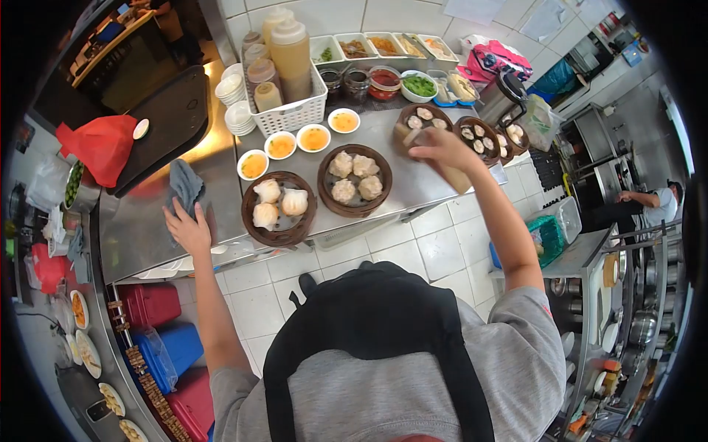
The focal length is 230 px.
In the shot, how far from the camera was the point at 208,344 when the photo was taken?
292 mm

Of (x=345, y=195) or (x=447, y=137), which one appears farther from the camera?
(x=345, y=195)

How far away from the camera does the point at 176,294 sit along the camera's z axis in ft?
3.607

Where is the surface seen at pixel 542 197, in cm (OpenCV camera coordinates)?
(174.0, -30.0, 154.3)

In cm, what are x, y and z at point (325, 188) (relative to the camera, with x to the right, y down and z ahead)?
(-5.3, -7.6, 41.7)

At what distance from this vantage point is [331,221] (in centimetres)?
128.7

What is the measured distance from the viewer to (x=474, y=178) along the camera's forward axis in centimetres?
32.9

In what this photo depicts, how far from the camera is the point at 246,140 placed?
1.592ft

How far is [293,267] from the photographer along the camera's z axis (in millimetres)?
1244

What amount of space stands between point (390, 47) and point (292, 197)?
0.524 metres

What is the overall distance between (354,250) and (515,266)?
1025 millimetres

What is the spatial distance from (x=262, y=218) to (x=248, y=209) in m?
0.045

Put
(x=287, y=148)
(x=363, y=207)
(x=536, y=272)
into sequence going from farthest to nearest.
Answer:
1. (x=287, y=148)
2. (x=363, y=207)
3. (x=536, y=272)

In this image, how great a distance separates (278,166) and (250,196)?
112mm

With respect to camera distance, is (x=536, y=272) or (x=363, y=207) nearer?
(x=536, y=272)

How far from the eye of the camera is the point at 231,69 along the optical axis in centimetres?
41.9

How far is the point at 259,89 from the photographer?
0.338 meters

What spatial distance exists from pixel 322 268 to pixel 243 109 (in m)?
0.987

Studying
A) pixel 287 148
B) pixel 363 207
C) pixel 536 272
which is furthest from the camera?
pixel 287 148

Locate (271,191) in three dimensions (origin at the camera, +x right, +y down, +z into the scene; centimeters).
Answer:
(-15.5, -7.2, 40.1)

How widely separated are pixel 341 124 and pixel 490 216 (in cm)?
38.3

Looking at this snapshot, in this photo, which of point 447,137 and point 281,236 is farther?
point 281,236

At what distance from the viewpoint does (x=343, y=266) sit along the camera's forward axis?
4.237 ft
